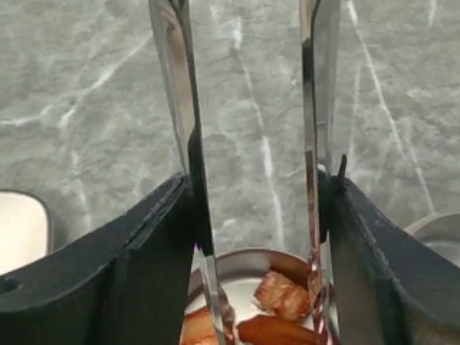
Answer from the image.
the white plate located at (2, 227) sideways correction: 16 cm left
the white plate distance along gripper axis: 8 cm
range to the food located at (282, 338) from gripper tips: 19 cm
